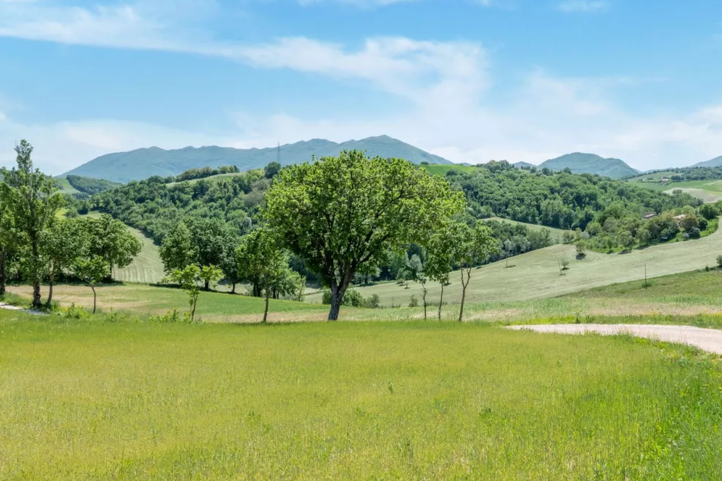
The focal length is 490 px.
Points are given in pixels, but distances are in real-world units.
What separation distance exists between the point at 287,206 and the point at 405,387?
1208 inches

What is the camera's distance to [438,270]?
45.0 metres

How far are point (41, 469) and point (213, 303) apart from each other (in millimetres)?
73486

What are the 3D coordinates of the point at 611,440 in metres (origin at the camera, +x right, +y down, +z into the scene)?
(5.23, 4.16, 9.79)

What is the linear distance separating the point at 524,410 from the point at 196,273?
49086mm

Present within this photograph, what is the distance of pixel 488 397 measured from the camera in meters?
14.9

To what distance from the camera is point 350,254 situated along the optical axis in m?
46.8

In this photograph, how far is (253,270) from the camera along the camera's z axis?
55.0 metres

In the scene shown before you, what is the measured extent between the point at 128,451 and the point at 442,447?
6.80m

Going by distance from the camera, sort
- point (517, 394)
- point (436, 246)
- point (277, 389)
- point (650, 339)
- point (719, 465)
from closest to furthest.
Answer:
1. point (719, 465)
2. point (517, 394)
3. point (277, 389)
4. point (650, 339)
5. point (436, 246)

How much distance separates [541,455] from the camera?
374 inches

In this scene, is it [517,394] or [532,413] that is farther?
[517,394]

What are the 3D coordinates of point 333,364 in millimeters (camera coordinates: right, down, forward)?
(-1091, 5904, 24422)

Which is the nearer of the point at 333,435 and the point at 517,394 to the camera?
the point at 333,435

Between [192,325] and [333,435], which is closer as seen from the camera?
[333,435]

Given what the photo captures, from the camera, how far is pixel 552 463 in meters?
8.99

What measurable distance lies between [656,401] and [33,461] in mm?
14416

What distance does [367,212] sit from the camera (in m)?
46.4

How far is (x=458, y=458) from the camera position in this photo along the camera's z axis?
994 cm

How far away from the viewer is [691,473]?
7896 mm

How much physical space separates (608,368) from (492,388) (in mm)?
5131

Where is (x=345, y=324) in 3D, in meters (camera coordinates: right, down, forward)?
(-0.95, 7.38, 44.63)

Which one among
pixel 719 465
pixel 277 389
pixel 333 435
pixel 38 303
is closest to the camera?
pixel 719 465
